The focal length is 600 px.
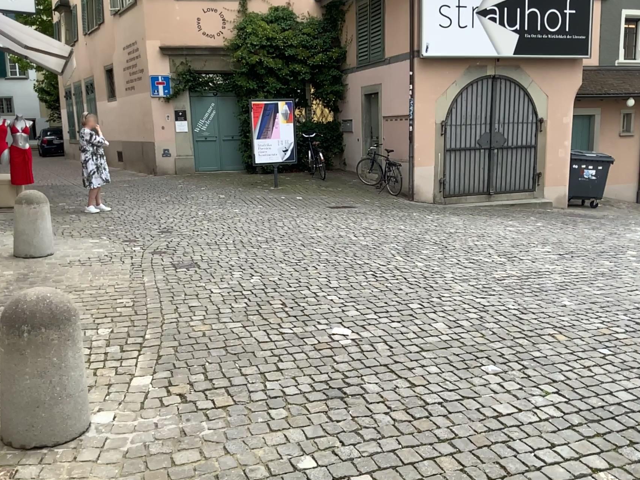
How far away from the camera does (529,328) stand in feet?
14.8

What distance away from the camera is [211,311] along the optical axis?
467 centimetres

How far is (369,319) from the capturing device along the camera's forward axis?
15.1 ft

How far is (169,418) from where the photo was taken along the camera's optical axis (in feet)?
9.81

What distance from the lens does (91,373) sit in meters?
3.48

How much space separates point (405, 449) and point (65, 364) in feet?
5.25

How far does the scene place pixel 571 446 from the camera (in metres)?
2.83

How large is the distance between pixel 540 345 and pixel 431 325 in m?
0.79

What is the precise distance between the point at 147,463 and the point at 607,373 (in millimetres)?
2763

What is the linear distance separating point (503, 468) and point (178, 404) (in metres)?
1.64

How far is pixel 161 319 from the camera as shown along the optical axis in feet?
14.6

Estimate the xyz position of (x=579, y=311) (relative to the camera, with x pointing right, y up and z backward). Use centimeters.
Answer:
(216, -59, -496)

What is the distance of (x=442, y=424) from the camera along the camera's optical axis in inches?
119

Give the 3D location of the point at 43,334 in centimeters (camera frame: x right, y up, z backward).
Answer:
(-123, -42, -266)

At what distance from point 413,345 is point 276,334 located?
37.9 inches

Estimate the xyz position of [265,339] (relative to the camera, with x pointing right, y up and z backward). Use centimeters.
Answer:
(-38, -68, -411)

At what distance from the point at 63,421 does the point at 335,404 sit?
52.4 inches

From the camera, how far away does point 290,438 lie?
2827 mm
